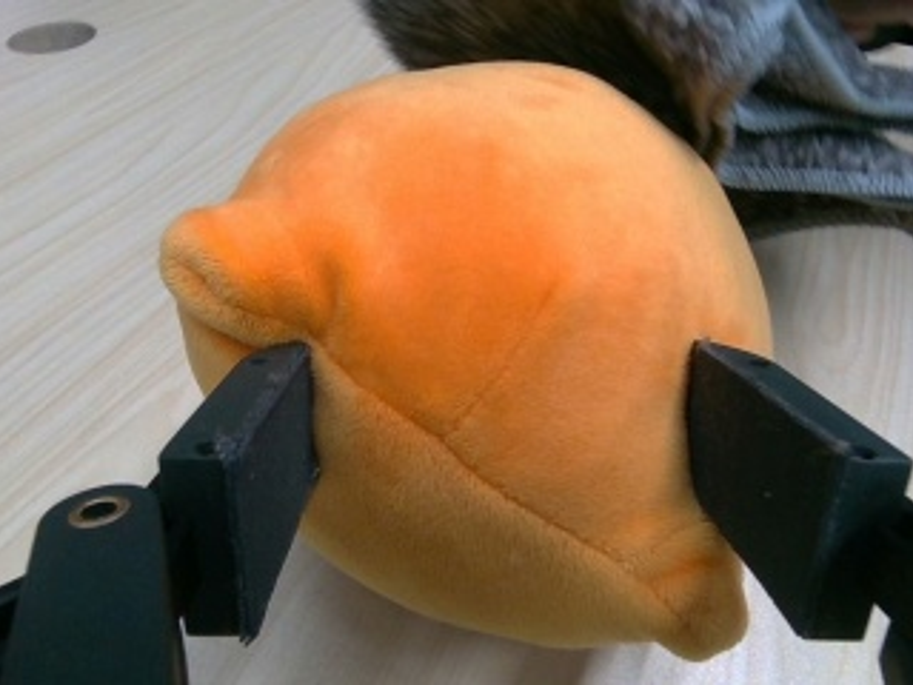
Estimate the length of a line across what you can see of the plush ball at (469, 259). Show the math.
Real span ≈ 8.9 cm
Edge pixels: (436, 618), (488, 64)
Apparent span = √((488 - 436)² + (618 - 64)²) = 556 px
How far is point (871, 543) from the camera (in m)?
0.06
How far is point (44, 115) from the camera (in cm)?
31.2
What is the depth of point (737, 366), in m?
0.08
